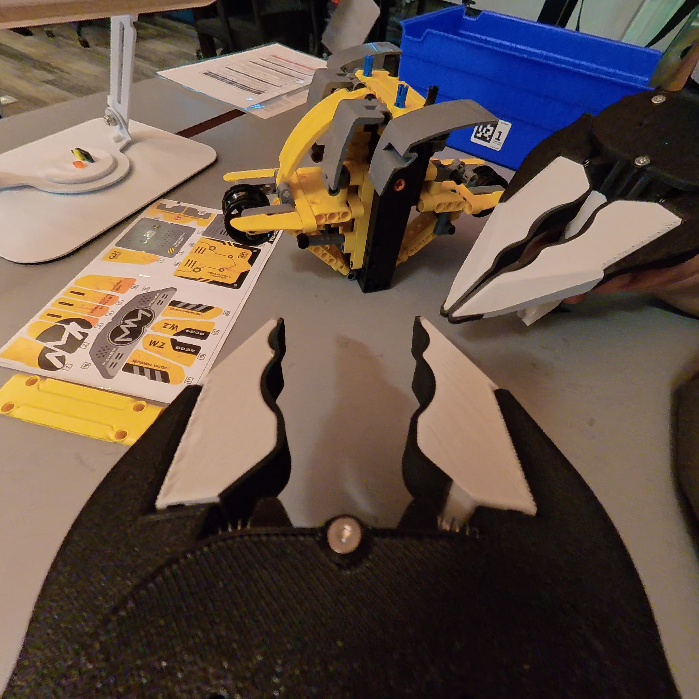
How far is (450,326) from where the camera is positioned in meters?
0.23

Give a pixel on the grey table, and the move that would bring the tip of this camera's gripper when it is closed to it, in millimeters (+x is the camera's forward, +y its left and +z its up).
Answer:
[530,397], offset (49, -125, -48)

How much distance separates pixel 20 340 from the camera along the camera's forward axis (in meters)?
0.19

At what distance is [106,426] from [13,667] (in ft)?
0.31

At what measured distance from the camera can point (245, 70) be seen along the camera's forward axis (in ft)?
1.61

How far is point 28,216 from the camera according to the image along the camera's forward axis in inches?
9.70

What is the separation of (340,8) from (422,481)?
11.361ft

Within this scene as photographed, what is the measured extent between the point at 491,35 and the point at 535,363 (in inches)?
21.15

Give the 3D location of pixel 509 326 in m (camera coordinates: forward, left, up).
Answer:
(0.236, -0.129, 0.019)

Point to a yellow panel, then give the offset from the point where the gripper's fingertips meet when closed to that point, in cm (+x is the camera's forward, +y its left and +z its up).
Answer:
[71, 408], offset (0.9, 15.3, -4.7)

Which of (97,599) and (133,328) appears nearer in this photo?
(97,599)

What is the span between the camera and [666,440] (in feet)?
0.64

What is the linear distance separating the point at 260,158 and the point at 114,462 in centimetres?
34.0

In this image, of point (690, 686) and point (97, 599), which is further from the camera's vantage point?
point (690, 686)

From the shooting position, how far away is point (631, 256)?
127 mm

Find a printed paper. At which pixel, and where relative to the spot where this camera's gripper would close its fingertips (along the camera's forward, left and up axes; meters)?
[249, 75], offset (0.329, 0.164, 0.435)

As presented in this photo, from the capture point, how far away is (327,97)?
0.16 metres

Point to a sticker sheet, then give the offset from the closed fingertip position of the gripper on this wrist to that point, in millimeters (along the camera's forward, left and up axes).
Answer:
(132, 302), offset (61, 158, 20)

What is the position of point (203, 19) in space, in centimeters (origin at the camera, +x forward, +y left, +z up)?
(159.3, 79.4, 179.2)

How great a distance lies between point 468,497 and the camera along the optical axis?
6.2 cm

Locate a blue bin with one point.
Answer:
[530, 75]

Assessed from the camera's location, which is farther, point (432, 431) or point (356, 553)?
point (432, 431)
